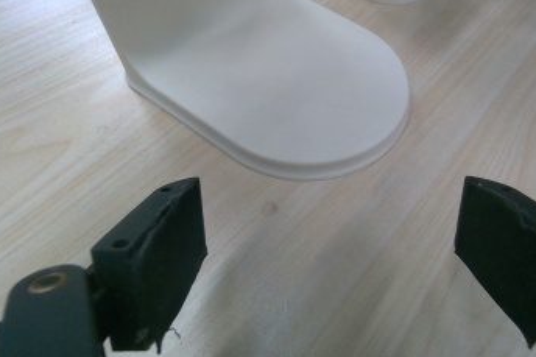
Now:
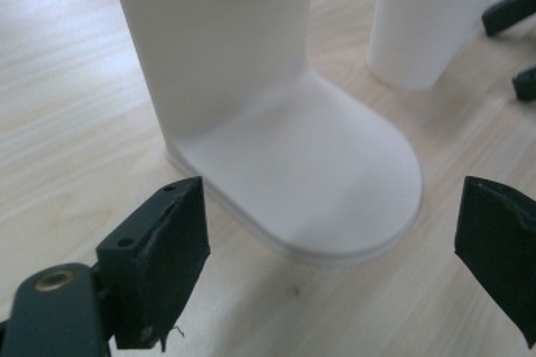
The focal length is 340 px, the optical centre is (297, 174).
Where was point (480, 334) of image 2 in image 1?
hidden
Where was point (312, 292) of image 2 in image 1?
[292, 207]
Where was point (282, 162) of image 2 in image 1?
[254, 79]
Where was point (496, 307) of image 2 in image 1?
hidden
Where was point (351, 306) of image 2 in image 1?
[335, 219]
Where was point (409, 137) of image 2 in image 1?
[395, 49]
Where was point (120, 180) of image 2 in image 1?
[78, 110]
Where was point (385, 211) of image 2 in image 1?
[370, 120]
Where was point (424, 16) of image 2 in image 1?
out of view
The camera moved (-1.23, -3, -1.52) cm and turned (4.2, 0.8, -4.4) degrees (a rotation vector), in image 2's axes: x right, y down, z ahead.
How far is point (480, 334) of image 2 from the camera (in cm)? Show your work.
In image 1: hidden, so can't triangulate
Depth: about 15.0 cm
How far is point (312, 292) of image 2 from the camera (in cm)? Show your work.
In image 1: (292, 207)
Lens distortion: small
Without the rotation = (292, 207) rotated by (-4.2, -0.8, 4.4) degrees = (284, 232)
Shift in y = 232 - 292 = -60 px
Pixels from centre = 232 - 174 = 58 px
Depth = (focal length * move down - pixels from centre * move ahead) / shift = (340 * (-3) - 58 * (-1.52)) / (-60) = (-1020 - (-88.16)) / (-60) = -931.84 / (-60) = 15.5 cm
